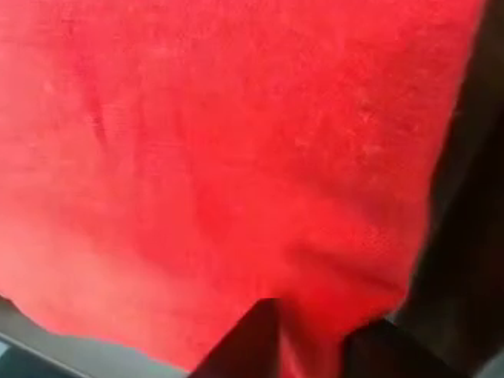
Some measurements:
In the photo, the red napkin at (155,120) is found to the left of the gripper.
